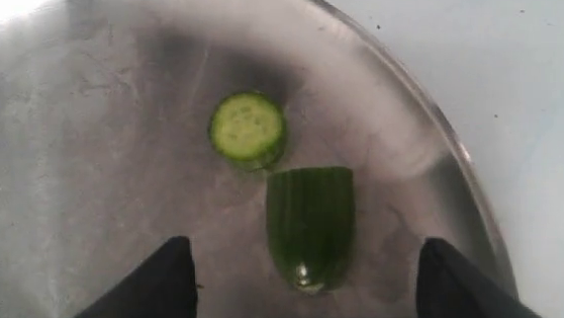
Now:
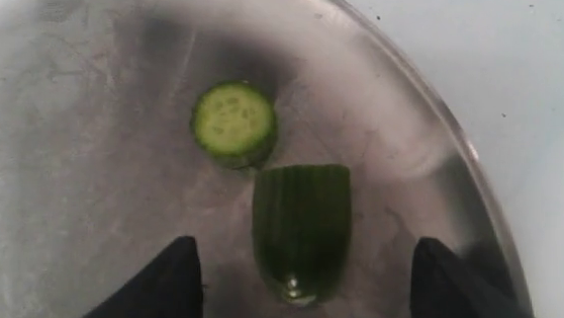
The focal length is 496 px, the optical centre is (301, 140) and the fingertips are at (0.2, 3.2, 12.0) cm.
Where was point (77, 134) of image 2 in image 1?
[107, 142]
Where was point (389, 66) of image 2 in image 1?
[388, 75]
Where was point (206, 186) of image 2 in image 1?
[224, 188]
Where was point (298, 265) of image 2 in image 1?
[307, 257]
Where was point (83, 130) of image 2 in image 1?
[113, 138]
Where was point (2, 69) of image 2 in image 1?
[38, 85]
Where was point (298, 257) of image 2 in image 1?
[307, 250]
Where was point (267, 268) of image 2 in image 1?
[280, 260]
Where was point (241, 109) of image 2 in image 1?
[253, 117]
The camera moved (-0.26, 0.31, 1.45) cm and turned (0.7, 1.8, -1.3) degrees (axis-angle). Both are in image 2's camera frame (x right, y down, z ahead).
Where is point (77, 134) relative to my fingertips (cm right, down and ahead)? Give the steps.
Same point in image 1: (107, 142)
Lens distortion: small
Corrected for the turn = (107, 142) rotated by (-0.7, -1.8, 1.3) degrees = (89, 143)
Shift in x = 89 - 77 = 12 px
Pixels from centre = 89 - 301 = -212 px
Depth = (focal length * move right - pixels from centre * move ahead) / shift = (496 * (-0.26) - (-212) * 1.45) / 12 = (-128.96 - (-307.4)) / 12 = 178.44 / 12 = 14.9 cm
Right of the camera = (x - centre x) * depth / focal length = (77 - 301) * 14.9 / 496 = -6.7 cm
Down from the camera = (y - centre y) * depth / focal length = (134 - 140) * 14.9 / 496 = -0.2 cm
From the fingertips = (right, down, depth) - fingertips = (-6.7, -0.2, 14.9) - (0.2, 3.2, 12.0) = (-6.9, -3.4, 2.9) cm
Between the fingers? no
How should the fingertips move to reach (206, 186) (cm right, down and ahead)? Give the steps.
Same point in image 1: (224, 188)
Lens distortion: small
Corrected for the turn = (224, 188) rotated by (-0.7, -1.8, 1.3) degrees = (207, 192)
Shift in y = 192 - 186 = 6 px, too small to triangulate
Depth by eye ≈ 14.0 cm
Right of the camera = (x - centre x) * depth / focal length = (206 - 301) * 14.0 / 496 = -2.7 cm
Down from the camera = (y - centre y) * depth / focal length = (186 - 140) * 14.0 / 496 = 1.3 cm
From the fingertips = (right, down, depth) - fingertips = (-2.7, 1.3, 14.0) - (0.2, 3.2, 12.0) = (-2.9, -1.9, 2.0) cm
Between the fingers? no
